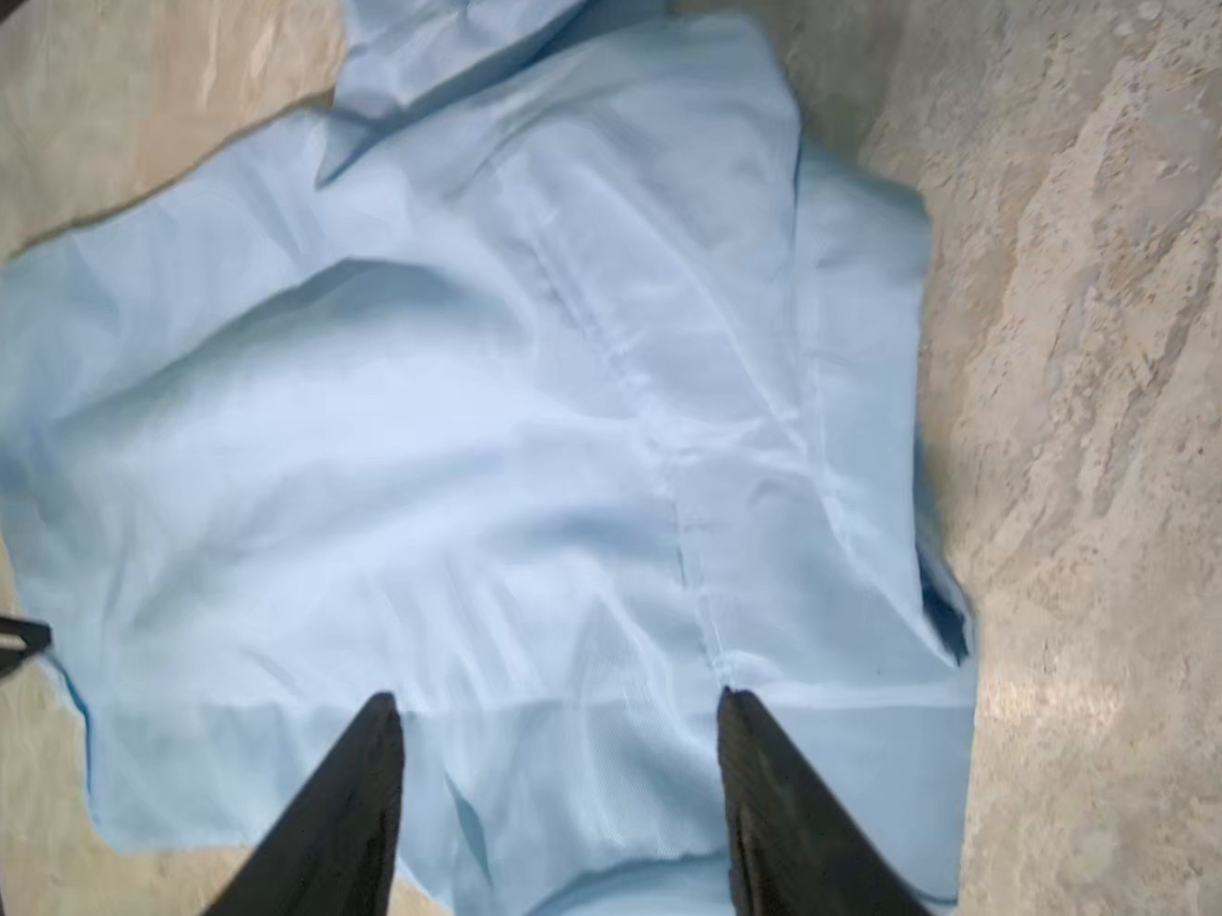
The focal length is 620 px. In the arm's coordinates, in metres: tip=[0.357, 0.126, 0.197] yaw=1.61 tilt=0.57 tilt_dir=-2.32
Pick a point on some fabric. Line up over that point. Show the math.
Fabric: pixel (450, 415)
Going straight down, the gripper lands at: (731, 467)
Gap right in the picture ≈ -0.141 m
Gap up in the picture ≈ 0.014 m
Picture right, in the arm's axes = (cos(yaw), sin(yaw)) = (cos(1.61), sin(1.61)) = (-0.039, 0.999)
Picture up, in the arm's axes = (-sin(yaw), cos(yaw)) = (-0.999, -0.039)
Move = gap right * picture right + gap up * picture up = -0.141 * (-0.039, 0.999) + 0.014 * (-0.999, -0.039) = (-0.008, -0.141) m
Goal = tip + move = (0.357, 0.126) + (-0.008, -0.141) = (0.349, -0.015) m
Length of the move = sqrt((-0.008)^2 + (-0.141)^2) = 0.141 m
Lined up to begin with (within 0.02 m)? 0.141 >= 0.02, so no
